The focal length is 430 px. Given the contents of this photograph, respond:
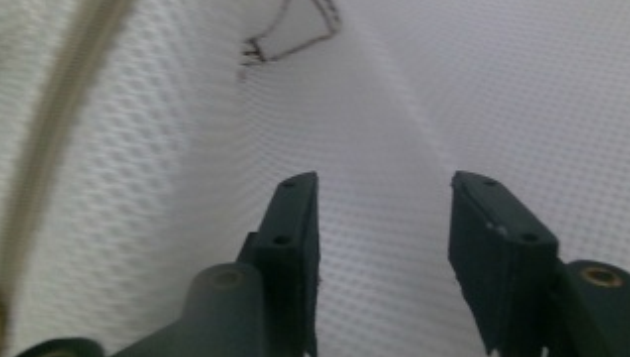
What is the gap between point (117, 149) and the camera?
8.7 centimetres

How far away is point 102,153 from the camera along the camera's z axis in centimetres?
8.7

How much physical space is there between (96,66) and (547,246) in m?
0.089

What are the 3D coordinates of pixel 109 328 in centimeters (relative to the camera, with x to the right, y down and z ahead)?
(-4.0, 2.9, 8.7)

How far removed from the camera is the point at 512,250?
0.069 metres

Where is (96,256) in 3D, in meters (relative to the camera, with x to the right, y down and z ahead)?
(-0.042, 0.015, 0.086)

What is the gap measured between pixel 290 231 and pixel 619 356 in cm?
5.1

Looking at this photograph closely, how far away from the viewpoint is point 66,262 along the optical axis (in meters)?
0.087

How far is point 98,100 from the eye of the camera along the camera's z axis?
3.42 inches

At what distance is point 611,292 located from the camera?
60 mm

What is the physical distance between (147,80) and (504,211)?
74 millimetres

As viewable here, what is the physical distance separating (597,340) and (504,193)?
0.127ft

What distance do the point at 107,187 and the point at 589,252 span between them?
147mm

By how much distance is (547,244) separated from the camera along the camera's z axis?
6.8 cm

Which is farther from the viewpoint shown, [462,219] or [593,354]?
[462,219]

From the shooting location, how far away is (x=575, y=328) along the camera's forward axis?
0.059 m

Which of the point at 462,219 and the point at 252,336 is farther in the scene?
the point at 462,219

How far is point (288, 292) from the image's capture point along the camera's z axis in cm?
7.3

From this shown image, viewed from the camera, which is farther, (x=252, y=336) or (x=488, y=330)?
(x=488, y=330)

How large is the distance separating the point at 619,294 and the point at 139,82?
91mm

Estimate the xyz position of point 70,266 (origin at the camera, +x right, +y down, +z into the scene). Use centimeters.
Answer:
(-4.7, 1.7, 8.7)
